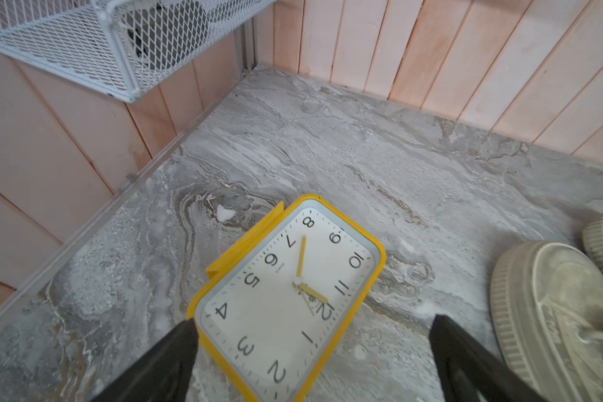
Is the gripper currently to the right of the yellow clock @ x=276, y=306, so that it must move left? yes
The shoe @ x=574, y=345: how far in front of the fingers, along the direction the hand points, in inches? Close to 1.9 in.
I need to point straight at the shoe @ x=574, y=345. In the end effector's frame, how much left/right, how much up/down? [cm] Move 19.2 cm to the right and 8.7 cm down.
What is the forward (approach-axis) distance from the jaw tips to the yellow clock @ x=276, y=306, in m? 0.065 m.
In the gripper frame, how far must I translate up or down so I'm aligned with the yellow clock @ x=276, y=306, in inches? It's 2.7 in down.
